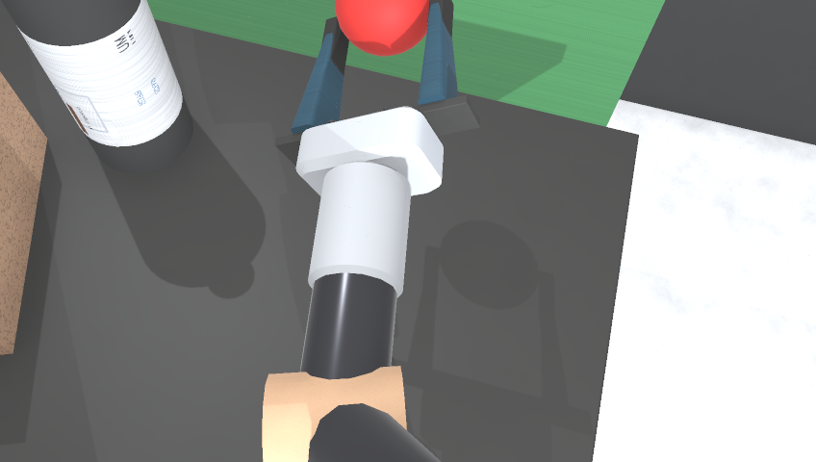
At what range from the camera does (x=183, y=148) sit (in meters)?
0.612

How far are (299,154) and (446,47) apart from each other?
0.106 m

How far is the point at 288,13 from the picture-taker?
3.034 ft

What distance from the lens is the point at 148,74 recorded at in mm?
525

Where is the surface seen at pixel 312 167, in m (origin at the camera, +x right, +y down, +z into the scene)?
(-0.052, -0.034, 0.375)

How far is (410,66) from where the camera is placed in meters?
0.948

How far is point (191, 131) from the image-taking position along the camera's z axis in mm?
619

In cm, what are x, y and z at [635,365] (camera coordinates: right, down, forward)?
(38.4, 22.7, 117.1)

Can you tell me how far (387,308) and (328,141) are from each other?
0.101 metres

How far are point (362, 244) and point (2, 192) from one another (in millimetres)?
346

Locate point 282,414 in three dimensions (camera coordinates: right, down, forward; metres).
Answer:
(-0.053, 0.077, 0.292)

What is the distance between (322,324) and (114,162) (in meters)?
0.357

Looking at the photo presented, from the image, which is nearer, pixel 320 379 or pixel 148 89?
pixel 320 379

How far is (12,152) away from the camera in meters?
0.549

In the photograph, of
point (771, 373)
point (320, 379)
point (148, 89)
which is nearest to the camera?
point (320, 379)

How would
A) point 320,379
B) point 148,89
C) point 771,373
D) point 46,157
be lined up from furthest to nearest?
point 771,373
point 46,157
point 148,89
point 320,379

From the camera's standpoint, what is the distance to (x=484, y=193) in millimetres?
605

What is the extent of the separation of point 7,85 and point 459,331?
40.8cm

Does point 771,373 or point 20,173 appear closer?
point 20,173

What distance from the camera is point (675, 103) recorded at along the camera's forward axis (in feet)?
4.627

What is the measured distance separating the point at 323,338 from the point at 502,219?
1.002 feet

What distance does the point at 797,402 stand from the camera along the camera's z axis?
45.25 inches

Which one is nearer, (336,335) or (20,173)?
(336,335)
